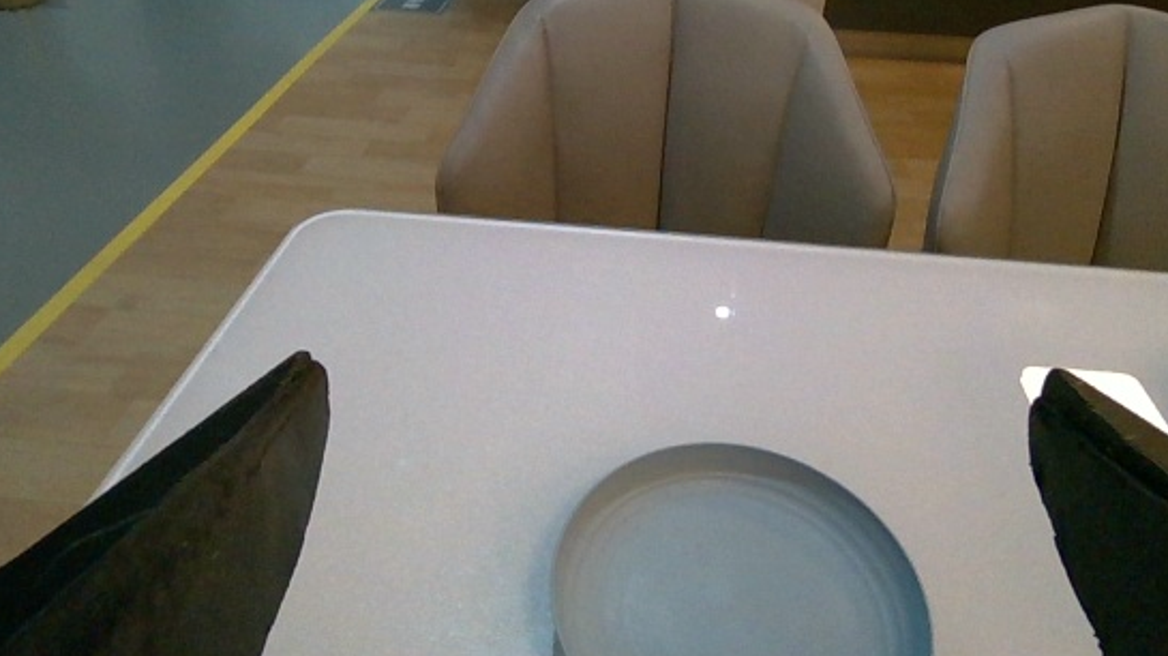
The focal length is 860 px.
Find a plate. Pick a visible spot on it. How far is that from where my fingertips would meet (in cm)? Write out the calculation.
Where the fingertips would meet: at (671, 389), depth ~ 10.2 cm
Plate: at (729, 582), depth ~ 46.8 cm
Forward = object depth - fingertip depth = 46.8 - 10.2 = 36.6 cm
Right of the fingertips ~ 6.4 cm
Down from the fingertips ~ 18.4 cm
Straight-line distance = sqrt(forward**2 + right**2 + down**2) = sqrt(36.6**2 + 6.4**2 + 18.4**2) = 41.5 cm
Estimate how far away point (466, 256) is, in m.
0.78
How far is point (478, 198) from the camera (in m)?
0.88
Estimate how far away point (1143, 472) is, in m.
0.08
